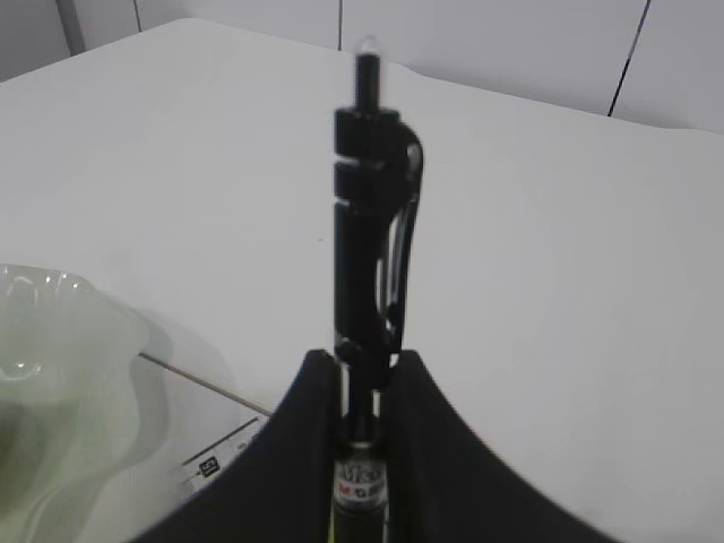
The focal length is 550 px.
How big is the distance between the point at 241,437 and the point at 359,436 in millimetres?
76

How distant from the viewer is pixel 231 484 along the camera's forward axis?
71mm

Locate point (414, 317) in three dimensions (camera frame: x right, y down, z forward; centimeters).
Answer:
(3.7, 5.0, 41.3)

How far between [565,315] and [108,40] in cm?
102.7

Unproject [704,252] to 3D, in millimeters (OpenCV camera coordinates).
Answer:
(295, 2, 487)

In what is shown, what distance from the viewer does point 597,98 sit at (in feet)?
2.361

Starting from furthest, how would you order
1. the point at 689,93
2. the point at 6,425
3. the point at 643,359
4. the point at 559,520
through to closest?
the point at 689,93, the point at 643,359, the point at 6,425, the point at 559,520

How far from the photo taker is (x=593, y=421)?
0.347 m

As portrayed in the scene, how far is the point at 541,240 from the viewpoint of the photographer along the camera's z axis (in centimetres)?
49.5

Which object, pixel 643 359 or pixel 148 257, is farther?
pixel 148 257

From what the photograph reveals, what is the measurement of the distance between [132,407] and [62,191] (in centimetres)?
33.0

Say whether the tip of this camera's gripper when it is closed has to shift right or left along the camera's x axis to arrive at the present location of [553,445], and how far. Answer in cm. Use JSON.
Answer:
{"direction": "right", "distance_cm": 11.4}

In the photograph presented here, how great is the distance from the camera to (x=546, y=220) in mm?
521

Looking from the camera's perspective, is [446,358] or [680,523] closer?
[680,523]

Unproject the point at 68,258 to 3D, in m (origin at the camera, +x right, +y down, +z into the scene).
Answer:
(-0.242, 0.007, 0.457)

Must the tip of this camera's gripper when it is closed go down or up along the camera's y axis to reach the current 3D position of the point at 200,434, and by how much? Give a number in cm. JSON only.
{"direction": "down", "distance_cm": 8.5}

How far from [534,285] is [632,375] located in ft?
0.327

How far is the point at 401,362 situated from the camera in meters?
0.109

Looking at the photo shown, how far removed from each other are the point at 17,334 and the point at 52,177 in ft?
0.816

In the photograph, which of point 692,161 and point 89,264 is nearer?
point 89,264

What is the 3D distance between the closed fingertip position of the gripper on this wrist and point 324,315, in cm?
29.4

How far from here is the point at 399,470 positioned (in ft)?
0.305

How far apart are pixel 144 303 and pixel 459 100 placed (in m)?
0.493

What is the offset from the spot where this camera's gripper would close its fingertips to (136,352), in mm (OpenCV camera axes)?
(-127, 32, 194)

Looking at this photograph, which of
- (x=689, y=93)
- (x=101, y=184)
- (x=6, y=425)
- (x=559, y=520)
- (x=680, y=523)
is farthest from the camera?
(x=689, y=93)

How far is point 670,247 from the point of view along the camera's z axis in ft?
1.617

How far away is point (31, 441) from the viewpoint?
31.9cm
